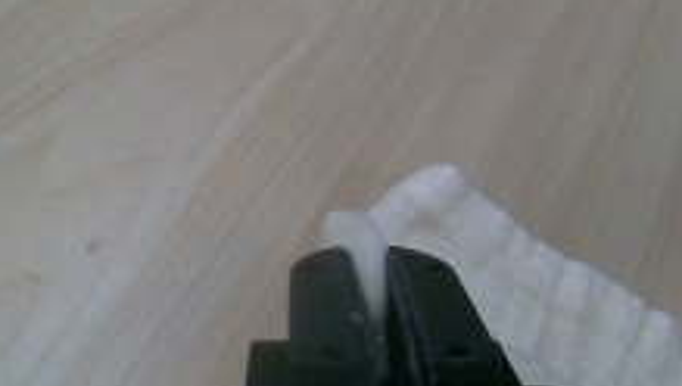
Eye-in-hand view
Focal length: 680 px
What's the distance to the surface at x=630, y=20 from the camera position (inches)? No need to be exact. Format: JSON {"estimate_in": 11}
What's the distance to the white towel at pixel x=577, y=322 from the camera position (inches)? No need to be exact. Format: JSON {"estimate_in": 7}
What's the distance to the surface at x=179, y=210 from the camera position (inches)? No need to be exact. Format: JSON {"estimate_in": 6}
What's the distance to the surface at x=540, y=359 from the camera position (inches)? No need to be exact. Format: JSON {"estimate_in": 6}
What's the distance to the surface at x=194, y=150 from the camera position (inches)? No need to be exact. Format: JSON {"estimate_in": 7}
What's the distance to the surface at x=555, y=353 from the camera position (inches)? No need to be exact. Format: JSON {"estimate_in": 6}
